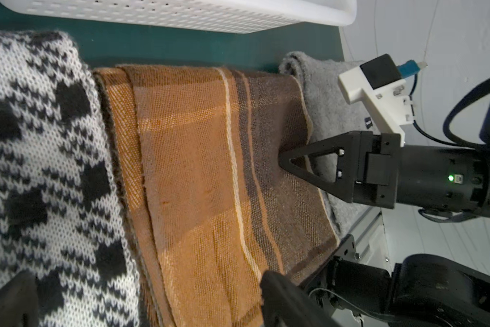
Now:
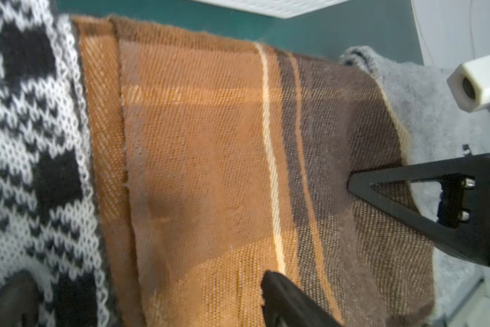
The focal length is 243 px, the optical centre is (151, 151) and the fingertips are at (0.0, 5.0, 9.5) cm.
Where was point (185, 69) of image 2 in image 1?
[175, 101]
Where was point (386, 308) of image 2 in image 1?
[309, 243]
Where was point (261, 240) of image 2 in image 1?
[227, 210]
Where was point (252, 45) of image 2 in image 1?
[218, 72]
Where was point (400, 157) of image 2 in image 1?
[306, 139]
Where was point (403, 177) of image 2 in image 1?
[305, 153]
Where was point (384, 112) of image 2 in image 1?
[300, 109]
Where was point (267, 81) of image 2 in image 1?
[229, 98]
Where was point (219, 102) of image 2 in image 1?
[198, 120]
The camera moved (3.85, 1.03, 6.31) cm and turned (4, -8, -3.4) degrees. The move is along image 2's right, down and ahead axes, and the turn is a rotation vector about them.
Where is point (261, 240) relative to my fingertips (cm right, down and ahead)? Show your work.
Same point in image 1: (227, 210)
Lens distortion: small
Corrected for the turn = (227, 210) rotated by (-4, 8, 3.4) degrees = (264, 238)
Parallax in x = 264 - 261 = 3 px, too small to triangulate
Estimated depth ≈ 15.1 cm
Right of the camera ≈ 6.8 cm
Down from the camera ≈ 5.2 cm
From the fingertips = (right, down, depth) - fingertips = (6.8, 5.2, 15.1) - (0.0, 5.0, 9.5) = (6.8, 0.2, 5.6) cm
If I closed now, would that point be between the fingertips? no
